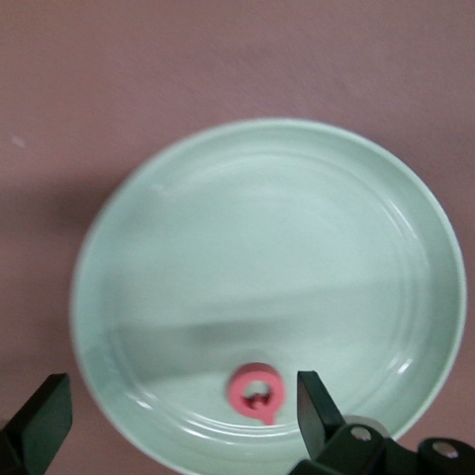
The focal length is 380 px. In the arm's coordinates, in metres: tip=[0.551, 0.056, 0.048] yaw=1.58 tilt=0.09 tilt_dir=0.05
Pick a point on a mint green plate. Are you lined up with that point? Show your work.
Mint green plate: at (280, 242)
Where the gripper would land: (188, 327)
Offset right in the picture ≈ 0.050 m
Offset up in the picture ≈ 0.048 m
Picture right, in the arm's axes = (cos(yaw), sin(yaw)) = (cos(1.58), sin(1.58)) = (-0.009, 1.000)
Picture up, in the arm's axes = (-sin(yaw), cos(yaw)) = (-1.000, -0.009)
Move = offset right × picture right + offset up × picture up = 0.050 × (-0.009, 1.000) + 0.048 × (-1.000, -0.009) = (-0.048, 0.050) m
Goal = tip + move = (0.551, 0.056) + (-0.048, 0.050) = (0.503, 0.106) m
Length of the move = √((-0.048)² + 0.050²) = 0.069 m
Lined up (within 0.02 m)? 0.069 ≥ 0.02, so no
